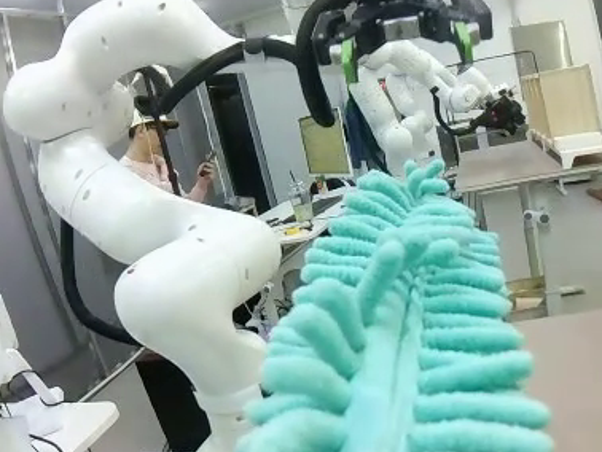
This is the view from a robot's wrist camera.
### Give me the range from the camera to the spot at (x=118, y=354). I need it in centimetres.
413.1 cm, roughly.

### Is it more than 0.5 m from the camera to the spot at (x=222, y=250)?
Yes

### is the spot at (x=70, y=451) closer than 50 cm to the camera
No

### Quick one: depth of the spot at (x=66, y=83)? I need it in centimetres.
It's 70.1 cm away.

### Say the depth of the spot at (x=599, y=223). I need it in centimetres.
Approximately 395.6 cm.

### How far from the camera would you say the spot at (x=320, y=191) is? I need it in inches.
That's 118.4 in.

